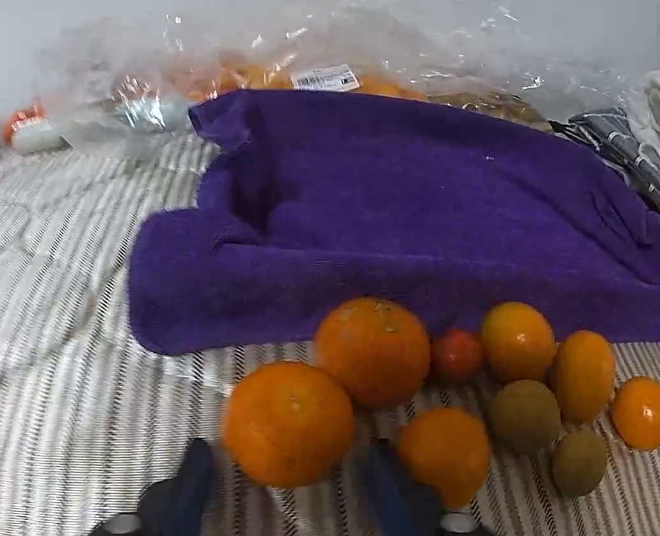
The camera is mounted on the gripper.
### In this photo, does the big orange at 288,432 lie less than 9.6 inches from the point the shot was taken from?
Yep.

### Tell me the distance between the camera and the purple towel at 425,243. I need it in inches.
8 inches.

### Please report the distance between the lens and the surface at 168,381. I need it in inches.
5 inches.

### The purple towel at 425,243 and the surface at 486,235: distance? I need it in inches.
2 inches.

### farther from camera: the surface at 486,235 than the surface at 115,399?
Yep.

